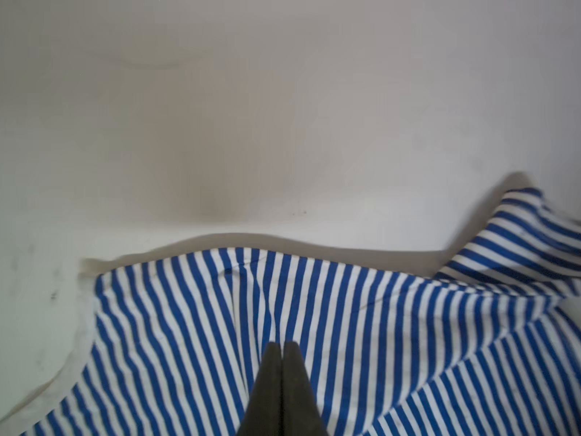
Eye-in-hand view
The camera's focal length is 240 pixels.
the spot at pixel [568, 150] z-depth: 160 mm
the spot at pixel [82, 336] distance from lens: 152 mm
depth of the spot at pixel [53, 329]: 151 mm
